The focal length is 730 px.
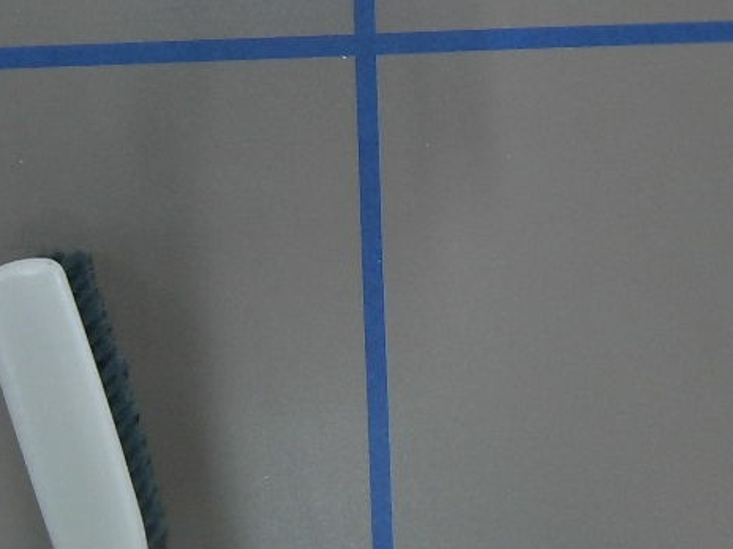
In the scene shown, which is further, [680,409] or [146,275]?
[680,409]

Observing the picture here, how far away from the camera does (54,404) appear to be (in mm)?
285

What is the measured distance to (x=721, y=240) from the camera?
0.361 meters

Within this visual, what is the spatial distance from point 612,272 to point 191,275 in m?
0.200

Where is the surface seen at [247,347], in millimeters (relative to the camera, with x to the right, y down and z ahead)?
(-57, 35, 346)

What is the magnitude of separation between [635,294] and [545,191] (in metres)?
0.066

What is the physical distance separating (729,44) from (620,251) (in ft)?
0.363

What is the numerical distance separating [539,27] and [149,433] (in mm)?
267

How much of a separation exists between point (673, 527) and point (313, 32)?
0.967 ft

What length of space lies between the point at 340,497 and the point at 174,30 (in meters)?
0.236

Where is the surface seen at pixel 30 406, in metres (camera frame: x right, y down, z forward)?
(-0.134, 0.053, 0.284)

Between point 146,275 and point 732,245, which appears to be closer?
point 146,275

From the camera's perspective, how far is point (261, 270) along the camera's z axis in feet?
1.131

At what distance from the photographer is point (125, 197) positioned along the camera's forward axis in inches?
13.28

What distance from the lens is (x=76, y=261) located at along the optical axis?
1.096 ft

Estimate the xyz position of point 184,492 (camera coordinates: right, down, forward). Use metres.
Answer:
(-0.088, 0.105, 0.347)

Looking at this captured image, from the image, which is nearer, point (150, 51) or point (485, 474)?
point (150, 51)

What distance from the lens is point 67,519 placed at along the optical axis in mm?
289

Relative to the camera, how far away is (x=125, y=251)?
339 mm

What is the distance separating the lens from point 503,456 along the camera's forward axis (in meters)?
0.359

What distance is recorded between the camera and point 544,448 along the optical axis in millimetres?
360
